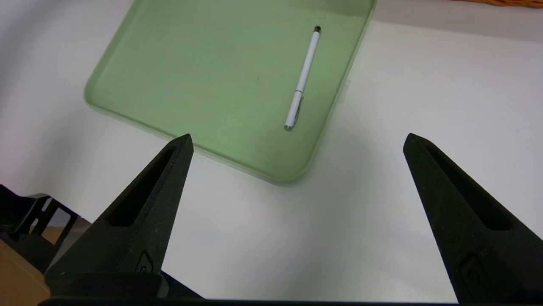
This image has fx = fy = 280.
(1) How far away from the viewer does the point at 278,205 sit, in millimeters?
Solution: Close to 296 mm.
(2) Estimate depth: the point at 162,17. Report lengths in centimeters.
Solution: Close to 43.7 cm.
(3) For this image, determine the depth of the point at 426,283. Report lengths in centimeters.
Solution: It's 23.8 cm away.
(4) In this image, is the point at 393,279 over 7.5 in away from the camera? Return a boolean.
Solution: True
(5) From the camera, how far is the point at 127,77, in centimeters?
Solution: Somewhere near 41.9 cm.
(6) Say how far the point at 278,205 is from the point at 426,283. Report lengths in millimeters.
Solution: I'd say 153 mm.
